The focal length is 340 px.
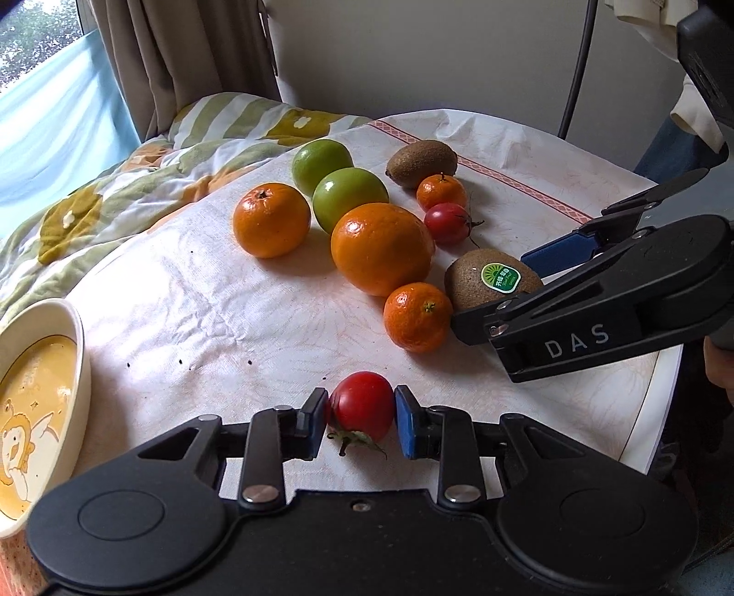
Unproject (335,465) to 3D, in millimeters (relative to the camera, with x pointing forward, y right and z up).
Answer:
(154, -13, -70)

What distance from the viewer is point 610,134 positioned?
1.703 feet

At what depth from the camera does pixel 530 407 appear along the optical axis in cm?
16.3

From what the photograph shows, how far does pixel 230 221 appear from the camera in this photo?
0.28m

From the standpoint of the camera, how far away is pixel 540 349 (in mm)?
103

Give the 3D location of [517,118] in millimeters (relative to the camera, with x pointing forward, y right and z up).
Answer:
(668, 378, 489)

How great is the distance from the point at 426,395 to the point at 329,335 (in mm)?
67

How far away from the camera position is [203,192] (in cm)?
67.9

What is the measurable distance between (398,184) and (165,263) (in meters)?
0.21

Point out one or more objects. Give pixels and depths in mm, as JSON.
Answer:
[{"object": "yellow dish", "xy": [84, 349], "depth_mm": 165}, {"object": "white cloth", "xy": [206, 294], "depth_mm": 230}, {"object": "tomato", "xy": [362, 405], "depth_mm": 137}]

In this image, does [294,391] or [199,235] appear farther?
[199,235]

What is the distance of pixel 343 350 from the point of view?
0.20m

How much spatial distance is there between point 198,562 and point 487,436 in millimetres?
84

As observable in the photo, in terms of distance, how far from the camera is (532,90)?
58.6 centimetres

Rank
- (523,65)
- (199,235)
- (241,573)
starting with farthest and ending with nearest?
1. (523,65)
2. (199,235)
3. (241,573)

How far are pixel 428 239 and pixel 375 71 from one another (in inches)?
38.38

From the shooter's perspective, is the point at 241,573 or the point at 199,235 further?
the point at 199,235

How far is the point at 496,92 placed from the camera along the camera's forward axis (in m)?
0.66
